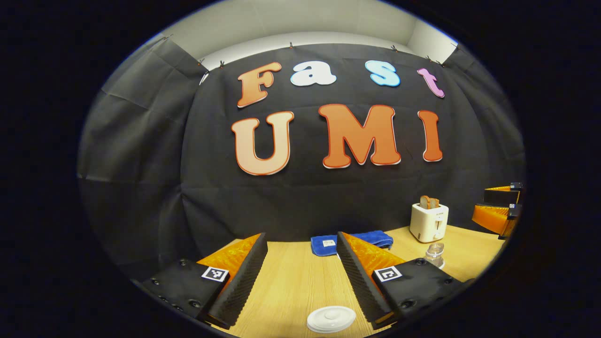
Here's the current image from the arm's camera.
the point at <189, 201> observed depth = 62.2 cm
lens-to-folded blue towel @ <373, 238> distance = 51.8 cm
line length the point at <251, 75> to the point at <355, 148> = 77.2 cm
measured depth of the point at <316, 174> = 64.3 cm
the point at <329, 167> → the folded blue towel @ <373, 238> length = 40.0 cm
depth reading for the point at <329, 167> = 62.9 cm
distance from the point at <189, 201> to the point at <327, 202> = 70.1 cm
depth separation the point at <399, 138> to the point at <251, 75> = 14.2 cm
